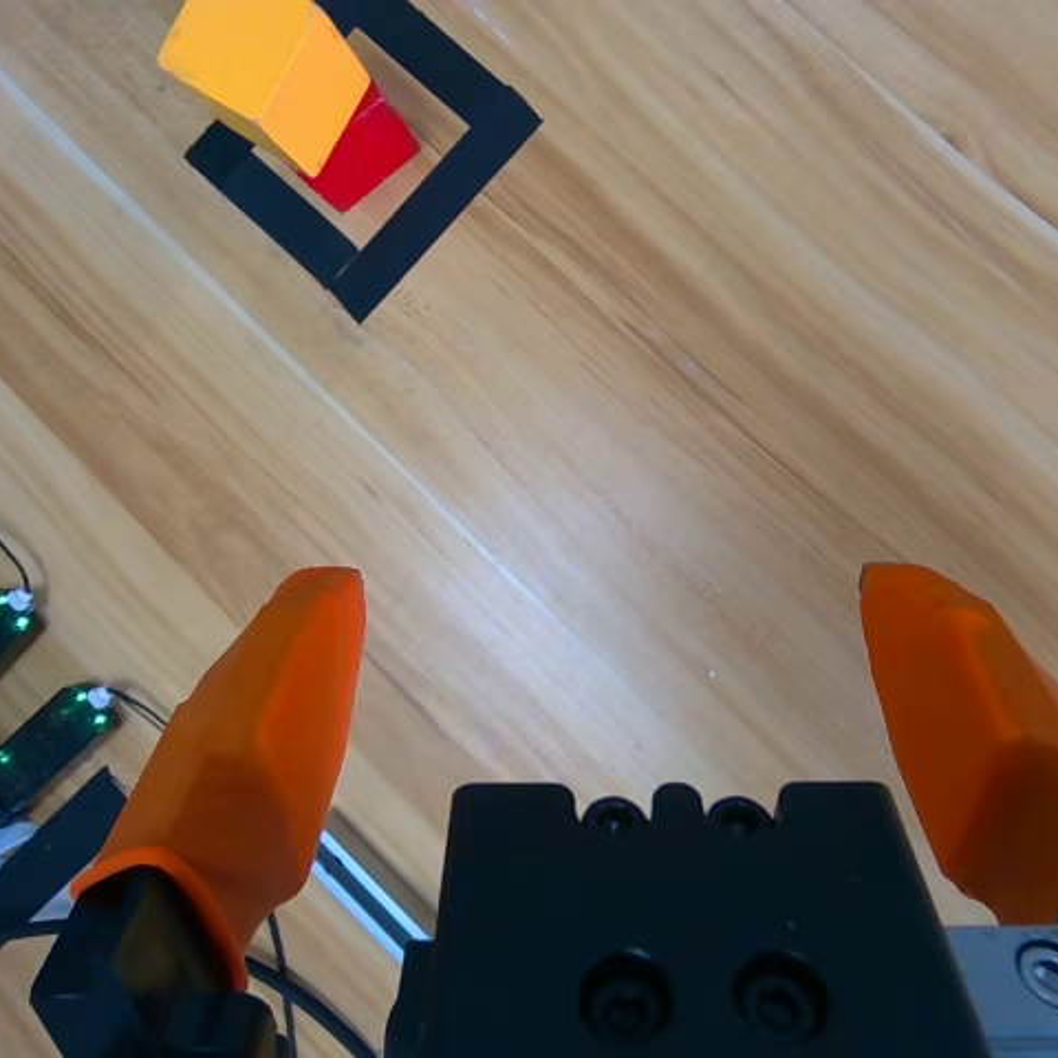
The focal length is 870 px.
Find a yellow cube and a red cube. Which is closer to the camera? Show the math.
Yellow cube: pixel (283, 78), depth ≈ 24.9 cm
Red cube: pixel (375, 144), depth ≈ 30.5 cm
Depths: 24.9 < 30.5
Answer: yellow cube
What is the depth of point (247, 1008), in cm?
8.0
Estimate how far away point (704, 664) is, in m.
0.313
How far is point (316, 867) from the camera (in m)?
0.321
